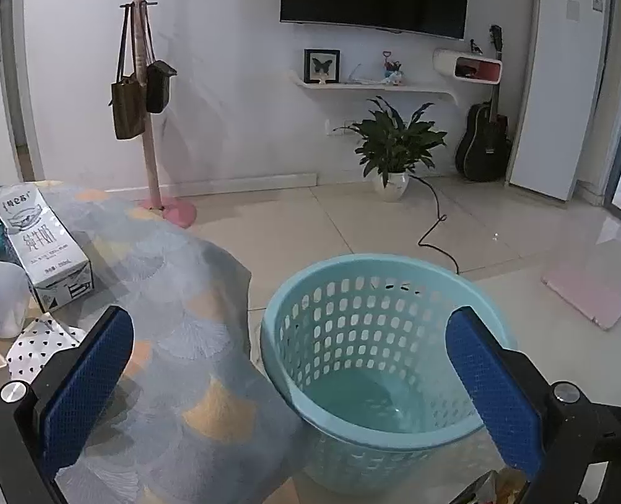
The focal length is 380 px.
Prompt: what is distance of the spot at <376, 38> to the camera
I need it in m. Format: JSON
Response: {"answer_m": 1.72}

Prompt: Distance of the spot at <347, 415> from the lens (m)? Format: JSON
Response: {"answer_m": 0.50}

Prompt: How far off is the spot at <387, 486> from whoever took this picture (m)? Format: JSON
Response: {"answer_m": 0.41}

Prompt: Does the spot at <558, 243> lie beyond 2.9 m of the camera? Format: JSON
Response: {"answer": false}

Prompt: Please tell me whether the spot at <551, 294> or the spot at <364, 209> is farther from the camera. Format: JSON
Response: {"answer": "spot at <364, 209>"}

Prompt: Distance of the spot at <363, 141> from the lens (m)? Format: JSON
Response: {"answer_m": 2.03}

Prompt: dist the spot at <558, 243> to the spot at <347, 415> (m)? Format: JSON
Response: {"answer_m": 1.78}

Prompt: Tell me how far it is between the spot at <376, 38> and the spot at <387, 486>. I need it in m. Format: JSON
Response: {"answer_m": 1.92}

